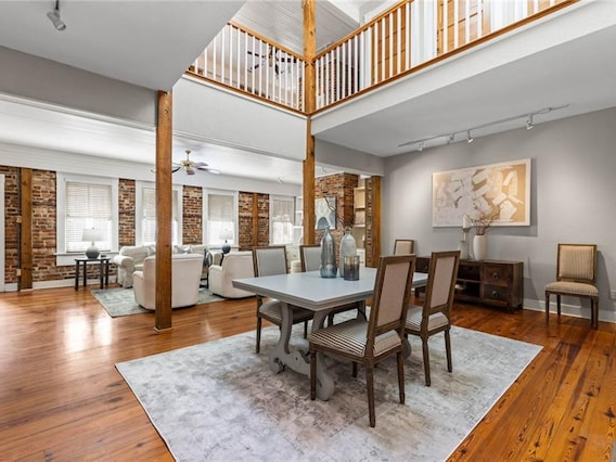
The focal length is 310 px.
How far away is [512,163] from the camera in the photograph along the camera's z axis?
15.0ft

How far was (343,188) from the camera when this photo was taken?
286 inches

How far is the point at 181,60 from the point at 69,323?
3.30m

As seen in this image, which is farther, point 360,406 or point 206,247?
point 206,247

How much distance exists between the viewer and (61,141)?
540 cm

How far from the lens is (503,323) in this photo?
3.78 meters

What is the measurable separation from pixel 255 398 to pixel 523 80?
377cm

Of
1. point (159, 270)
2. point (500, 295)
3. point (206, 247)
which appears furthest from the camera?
point (206, 247)

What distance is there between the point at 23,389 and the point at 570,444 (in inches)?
137

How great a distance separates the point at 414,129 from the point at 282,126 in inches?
77.5

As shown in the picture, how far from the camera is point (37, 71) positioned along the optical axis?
283 cm

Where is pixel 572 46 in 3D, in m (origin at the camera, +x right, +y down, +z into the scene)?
(2.15, -1.50, 2.51)

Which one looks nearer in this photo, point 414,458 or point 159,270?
point 414,458

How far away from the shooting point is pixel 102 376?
7.93 ft

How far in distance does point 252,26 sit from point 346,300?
5604mm

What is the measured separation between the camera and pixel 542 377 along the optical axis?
2377 mm

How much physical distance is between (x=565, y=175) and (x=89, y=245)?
27.6 ft

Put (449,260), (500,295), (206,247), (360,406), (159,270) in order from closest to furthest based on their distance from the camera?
(360,406)
(449,260)
(159,270)
(500,295)
(206,247)

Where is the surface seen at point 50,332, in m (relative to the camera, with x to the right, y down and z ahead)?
(-2.83, 1.12, 3.43)

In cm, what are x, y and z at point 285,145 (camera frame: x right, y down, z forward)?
(-33, -127, 462)

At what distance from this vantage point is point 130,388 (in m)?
2.23

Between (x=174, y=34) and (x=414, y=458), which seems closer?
(x=414, y=458)

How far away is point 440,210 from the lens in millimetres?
5347
